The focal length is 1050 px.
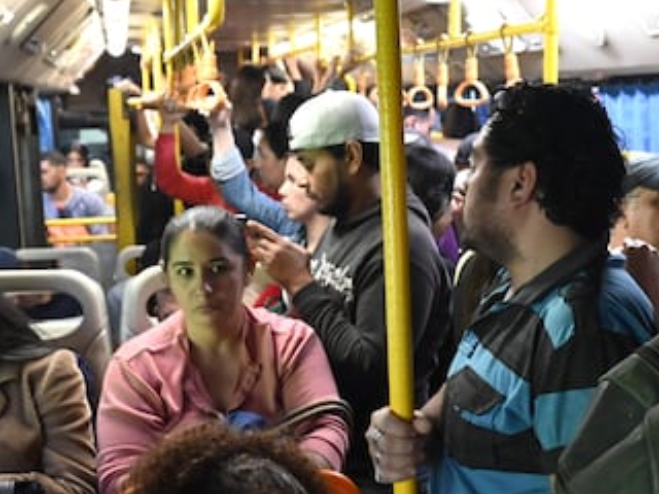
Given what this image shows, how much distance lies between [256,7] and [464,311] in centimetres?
575

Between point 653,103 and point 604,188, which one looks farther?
point 653,103

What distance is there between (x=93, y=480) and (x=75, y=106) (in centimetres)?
1464

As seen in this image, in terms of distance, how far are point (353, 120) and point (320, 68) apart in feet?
20.8

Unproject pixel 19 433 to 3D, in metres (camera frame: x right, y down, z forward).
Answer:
(-0.82, 0.50, 2.83)

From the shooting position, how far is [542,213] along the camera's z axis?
184 cm

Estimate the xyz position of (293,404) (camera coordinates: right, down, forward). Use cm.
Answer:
(-10, 44, 292)

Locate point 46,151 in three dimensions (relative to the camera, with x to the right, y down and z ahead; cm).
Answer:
(-289, -97, 1098)

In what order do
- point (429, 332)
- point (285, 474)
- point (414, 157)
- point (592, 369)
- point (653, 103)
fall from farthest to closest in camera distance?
point (653, 103) → point (414, 157) → point (429, 332) → point (285, 474) → point (592, 369)

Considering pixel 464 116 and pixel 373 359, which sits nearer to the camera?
pixel 373 359

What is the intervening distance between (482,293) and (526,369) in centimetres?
61

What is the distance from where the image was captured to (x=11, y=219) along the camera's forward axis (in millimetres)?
8105

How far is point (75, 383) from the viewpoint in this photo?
293cm

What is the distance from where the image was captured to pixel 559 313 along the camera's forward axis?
1730 millimetres

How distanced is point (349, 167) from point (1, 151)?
17.3 feet

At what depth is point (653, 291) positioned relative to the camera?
3.14m

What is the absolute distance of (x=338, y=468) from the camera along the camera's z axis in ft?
9.00

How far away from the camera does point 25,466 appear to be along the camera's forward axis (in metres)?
2.82

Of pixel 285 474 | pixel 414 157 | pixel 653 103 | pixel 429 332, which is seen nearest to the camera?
pixel 285 474

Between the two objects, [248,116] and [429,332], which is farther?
[248,116]

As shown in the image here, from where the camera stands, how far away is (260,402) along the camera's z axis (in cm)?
292

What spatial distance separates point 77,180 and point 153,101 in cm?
639

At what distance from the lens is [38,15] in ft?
17.9
